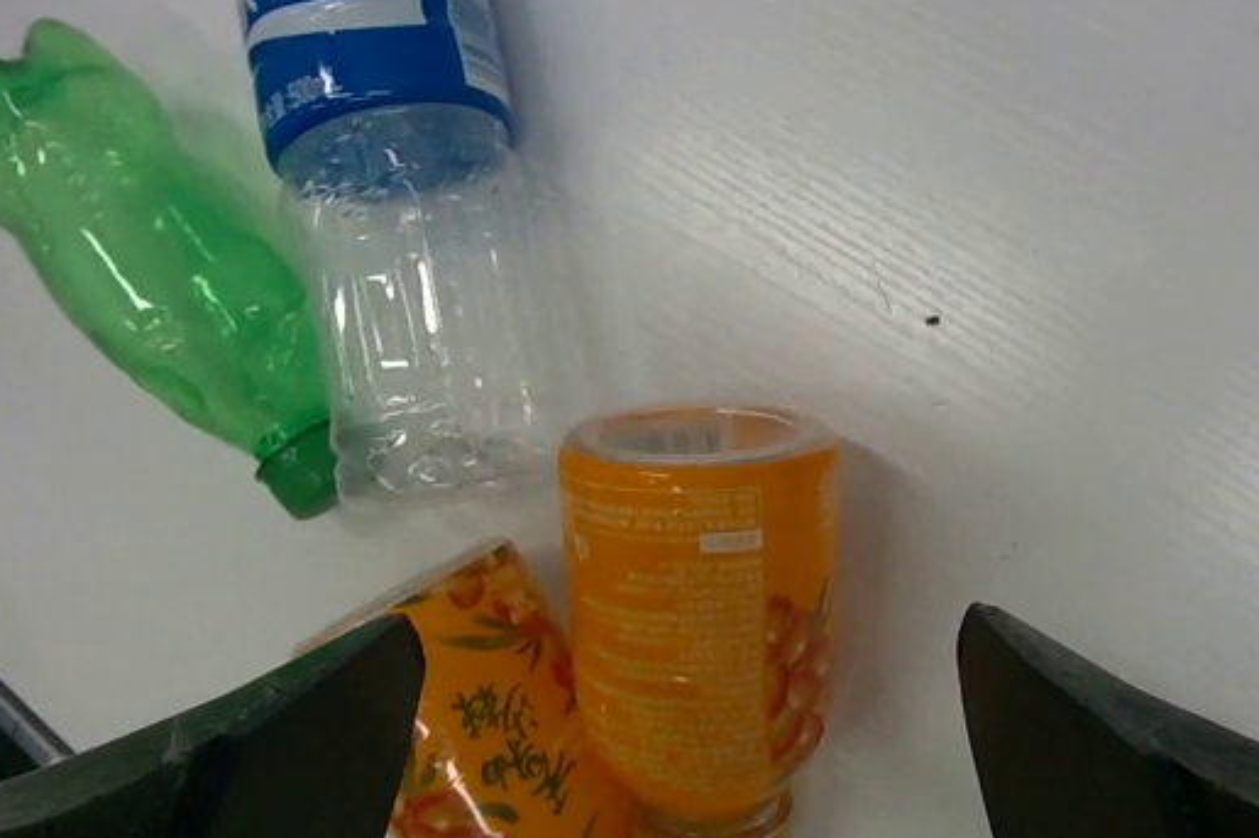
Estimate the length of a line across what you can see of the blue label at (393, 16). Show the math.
Actual size ≈ 6.1 cm
Edges: (247, 41), (488, 0)
Apparent size = √((488 − 247)² + (41 − 0)²) = 244 px
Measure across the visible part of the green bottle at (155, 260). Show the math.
Actual size ≈ 6.0 cm
Edges: (79, 329), (234, 191)
Apparent size = √((234 − 79)² + (329 − 191)²) = 208 px
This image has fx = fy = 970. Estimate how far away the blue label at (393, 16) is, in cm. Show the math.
Distance = focal length × actual size / apparent size = 970 × 6.1 / 244 = 24.2 cm
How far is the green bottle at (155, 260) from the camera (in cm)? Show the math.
Distance = focal length × actual size / apparent size = 970 × 6.0 / 208 = 28.0 cm
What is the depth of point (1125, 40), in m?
0.223
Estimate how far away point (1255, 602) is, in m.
0.218
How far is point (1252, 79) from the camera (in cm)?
21.4
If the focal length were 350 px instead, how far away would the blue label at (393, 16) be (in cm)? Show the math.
Distance = focal length × actual size / apparent size = 350 × 6.1 / 244 = 8.8 cm
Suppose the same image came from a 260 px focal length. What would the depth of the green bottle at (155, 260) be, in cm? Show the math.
Distance = focal length × actual size / apparent size = 260 × 6.0 / 208 = 7.5 cm
